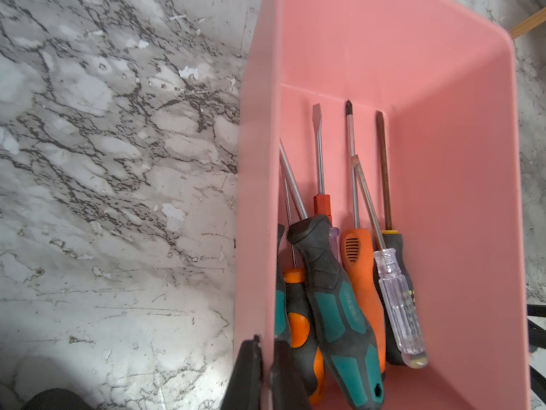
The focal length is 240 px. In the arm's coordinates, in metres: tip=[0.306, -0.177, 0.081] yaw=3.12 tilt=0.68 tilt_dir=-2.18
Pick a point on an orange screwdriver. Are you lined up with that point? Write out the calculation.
Orange screwdriver: pixel (357, 240)
Where the gripper would land if it went straight down: (220, 307)
Gap right in the picture ~ 0.092 m
Gap up in the picture ~ 0.041 m
Picture right, in the arm's axes = (cos(yaw), sin(yaw)) = (cos(3.12), sin(3.12)) = (-1.000, 0.022)
Picture up, in the arm's axes = (-sin(yaw), cos(yaw)) = (-0.022, -1.000)
Move = gap right * picture right + gap up * picture up = 0.092 * (-1.000, 0.022) + 0.041 * (-0.022, -1.000) = (-0.093, -0.039) m
Goal = tip + move = (0.306, -0.177) + (-0.093, -0.039) = (0.213, -0.216) m
Distance to move = sqrt((-0.093)**2 + (-0.039)**2) = 0.101 m
Lined up (within 0.02 m)? 0.101 >= 0.02, so no
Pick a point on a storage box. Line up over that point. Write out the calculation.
Storage box: pixel (418, 61)
Where the gripper would land if it went straight down: (220, 307)
Gap right in the picture ~ 0.114 m
Gap up in the picture ~ 0.150 m
Picture right, in the arm's axes = (cos(yaw), sin(yaw)) = (cos(3.12), sin(3.12)) = (-1.000, 0.022)
Picture up, in the arm's axes = (-sin(yaw), cos(yaw)) = (-0.022, -1.000)
Move = gap right * picture right + gap up * picture up = 0.114 * (-1.000, 0.022) + 0.150 * (-0.022, -1.000) = (-0.117, -0.147) m
Goal = tip + move = (0.306, -0.177) + (-0.117, -0.147) = (0.189, -0.324) m
Distance to move = sqrt((-0.117)**2 + (-0.147)**2) = 0.188 m
Lined up to begin with (within 0.02 m)? 0.188 >= 0.02, so no
